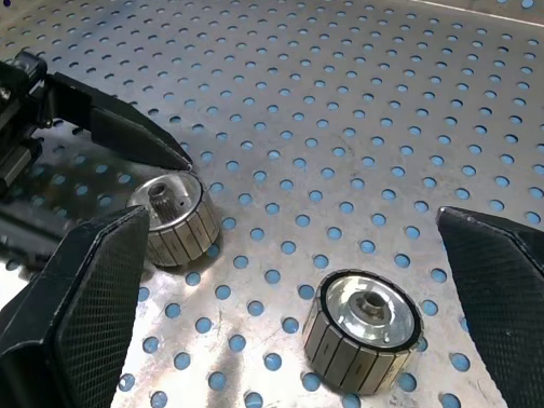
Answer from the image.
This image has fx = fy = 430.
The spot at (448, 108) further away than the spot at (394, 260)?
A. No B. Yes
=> B.
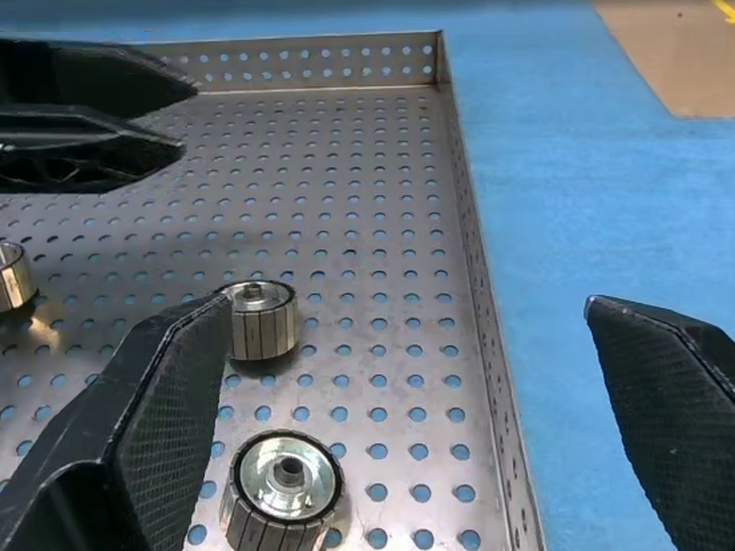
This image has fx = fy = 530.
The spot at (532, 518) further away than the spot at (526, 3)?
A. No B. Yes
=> A.
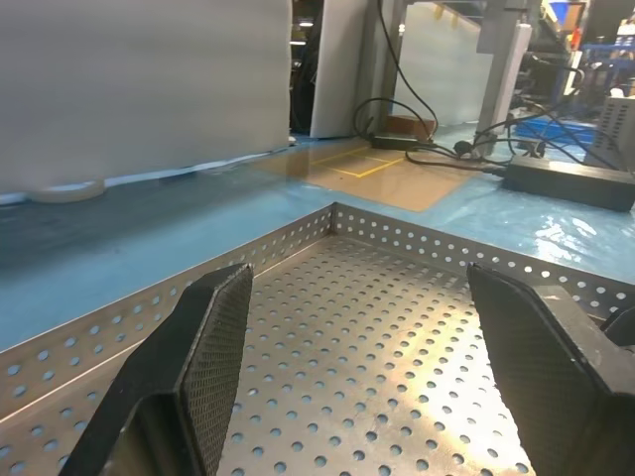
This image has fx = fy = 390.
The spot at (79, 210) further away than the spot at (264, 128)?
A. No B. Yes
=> A.
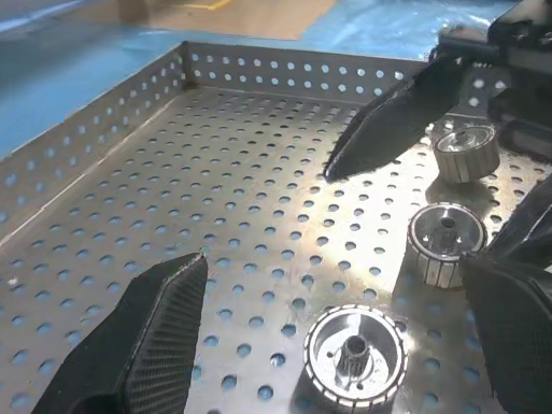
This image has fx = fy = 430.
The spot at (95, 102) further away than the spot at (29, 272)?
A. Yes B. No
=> A.
